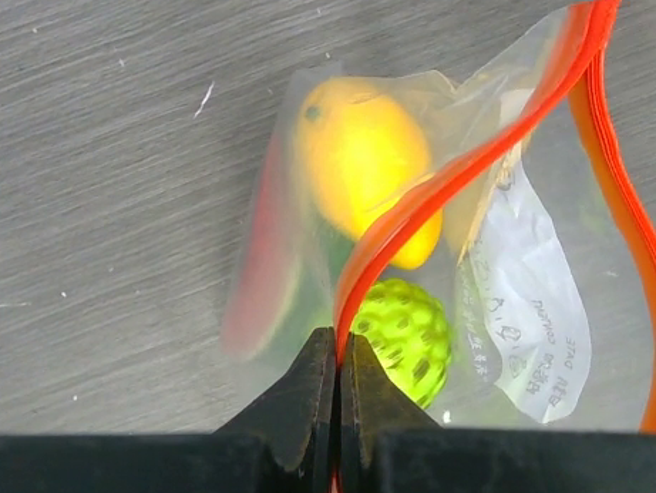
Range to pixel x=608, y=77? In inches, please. About 14.3 inches.
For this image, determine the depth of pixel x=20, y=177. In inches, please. About 14.5 inches.
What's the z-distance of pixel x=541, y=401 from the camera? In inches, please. About 15.4 inches.
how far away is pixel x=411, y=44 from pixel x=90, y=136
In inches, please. About 8.4 inches.
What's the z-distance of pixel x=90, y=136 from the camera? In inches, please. About 14.4 inches.
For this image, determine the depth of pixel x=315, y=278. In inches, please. About 14.5 inches.
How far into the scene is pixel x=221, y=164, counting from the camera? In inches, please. About 14.5 inches.
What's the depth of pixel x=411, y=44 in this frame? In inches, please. About 14.2 inches.
